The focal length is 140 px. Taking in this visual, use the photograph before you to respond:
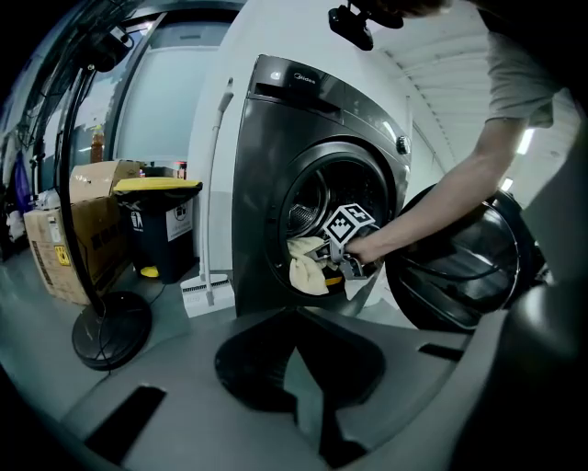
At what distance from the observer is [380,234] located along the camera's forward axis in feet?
0.826

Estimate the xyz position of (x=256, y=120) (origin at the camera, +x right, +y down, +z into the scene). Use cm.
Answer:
(-6.6, -21.3, 20.3)

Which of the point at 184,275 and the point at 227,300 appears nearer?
the point at 227,300

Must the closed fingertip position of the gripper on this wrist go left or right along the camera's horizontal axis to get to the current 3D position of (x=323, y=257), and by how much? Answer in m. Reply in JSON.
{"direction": "right", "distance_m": 0.070}

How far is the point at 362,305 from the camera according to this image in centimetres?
58.7

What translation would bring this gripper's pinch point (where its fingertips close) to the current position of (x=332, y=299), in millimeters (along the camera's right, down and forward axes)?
(129, 165, 344)

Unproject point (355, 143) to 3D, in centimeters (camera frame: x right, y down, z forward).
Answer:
(15.2, -23.2, 28.5)

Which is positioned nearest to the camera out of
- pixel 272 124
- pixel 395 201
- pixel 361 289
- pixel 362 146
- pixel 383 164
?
pixel 272 124

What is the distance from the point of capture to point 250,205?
10.33 inches

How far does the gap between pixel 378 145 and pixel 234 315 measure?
0.823 m

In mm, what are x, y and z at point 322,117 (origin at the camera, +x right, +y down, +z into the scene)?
(60, -249, 231)

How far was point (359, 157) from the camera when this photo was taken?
312 mm

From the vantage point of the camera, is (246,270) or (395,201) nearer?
(246,270)

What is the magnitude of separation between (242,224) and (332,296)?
37.5 centimetres

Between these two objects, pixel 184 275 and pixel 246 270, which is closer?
pixel 246 270

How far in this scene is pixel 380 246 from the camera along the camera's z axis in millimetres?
254

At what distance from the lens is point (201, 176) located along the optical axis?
2.483ft

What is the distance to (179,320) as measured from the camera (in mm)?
446

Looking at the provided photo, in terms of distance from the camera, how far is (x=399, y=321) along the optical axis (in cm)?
59.1

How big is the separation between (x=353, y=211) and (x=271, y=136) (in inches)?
8.77

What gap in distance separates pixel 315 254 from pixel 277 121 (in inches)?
12.02

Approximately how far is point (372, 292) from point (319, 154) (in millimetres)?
707

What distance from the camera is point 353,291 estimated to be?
436 mm

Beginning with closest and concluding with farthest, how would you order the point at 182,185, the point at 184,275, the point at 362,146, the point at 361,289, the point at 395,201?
the point at 362,146
the point at 395,201
the point at 361,289
the point at 182,185
the point at 184,275

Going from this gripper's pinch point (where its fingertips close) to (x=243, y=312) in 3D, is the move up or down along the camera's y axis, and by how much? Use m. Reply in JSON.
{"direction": "down", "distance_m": 0.158}

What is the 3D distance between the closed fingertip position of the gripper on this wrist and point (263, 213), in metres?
0.208

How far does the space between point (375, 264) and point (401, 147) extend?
1.279 feet
